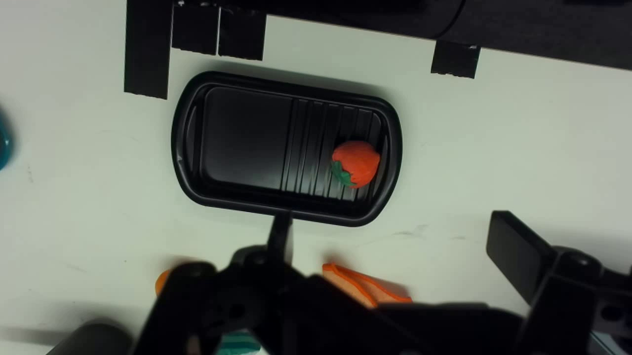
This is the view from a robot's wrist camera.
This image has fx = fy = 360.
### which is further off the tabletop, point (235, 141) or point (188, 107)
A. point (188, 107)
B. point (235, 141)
A

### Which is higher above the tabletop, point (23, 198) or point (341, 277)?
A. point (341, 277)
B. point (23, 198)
A

